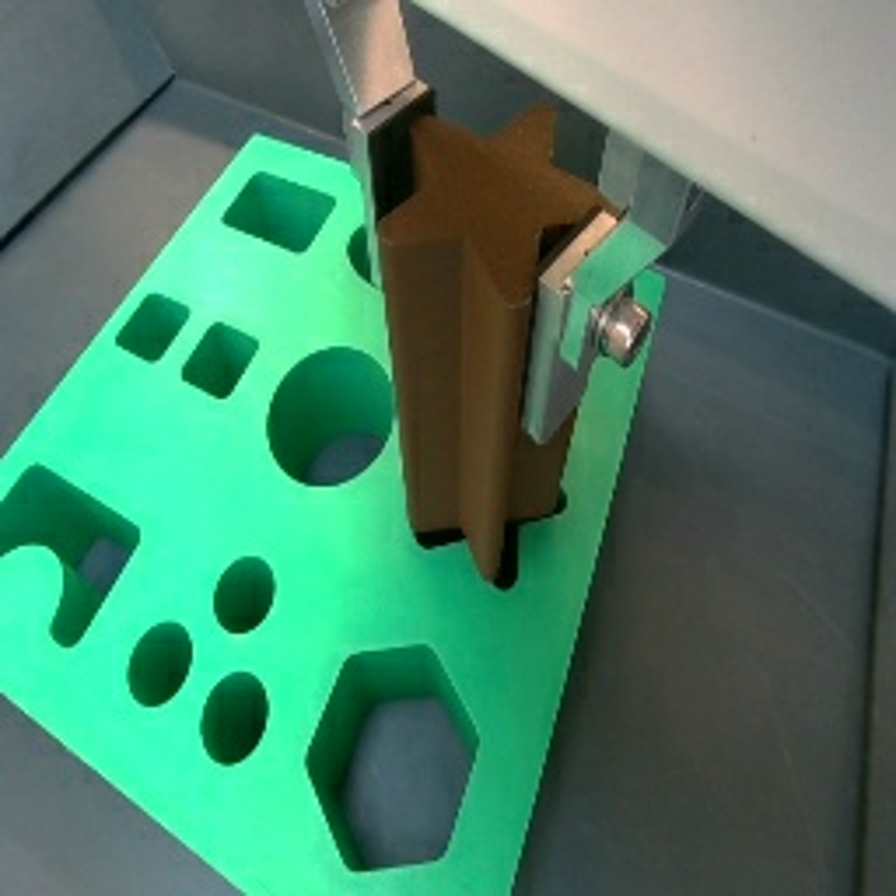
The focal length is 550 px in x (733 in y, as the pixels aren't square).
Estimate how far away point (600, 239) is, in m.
0.11
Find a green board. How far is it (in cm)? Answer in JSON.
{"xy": [211, 628], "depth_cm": 18.2}
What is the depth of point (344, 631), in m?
0.18
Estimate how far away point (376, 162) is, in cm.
13.0
